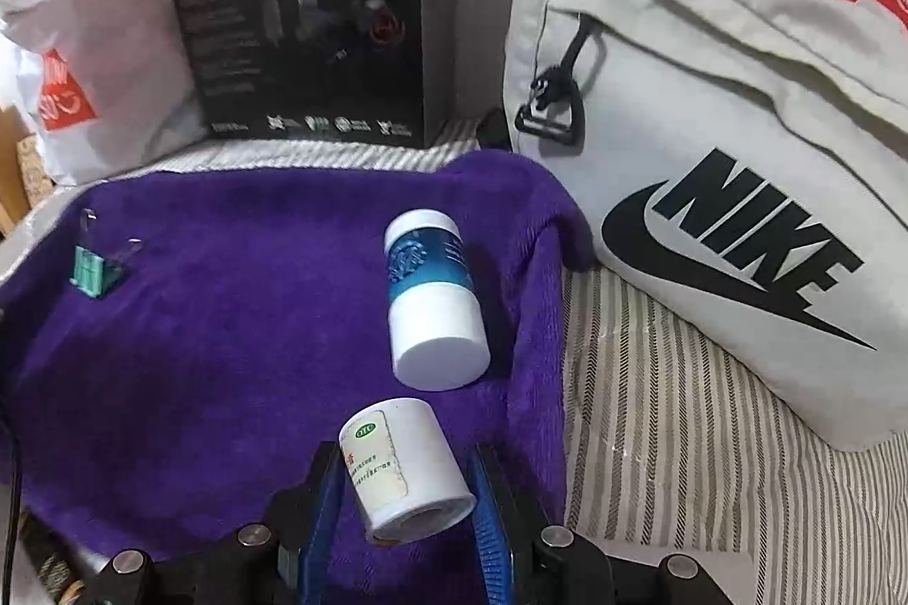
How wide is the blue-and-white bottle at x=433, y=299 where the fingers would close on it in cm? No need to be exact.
3

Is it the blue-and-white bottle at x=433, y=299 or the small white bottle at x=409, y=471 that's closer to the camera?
small white bottle

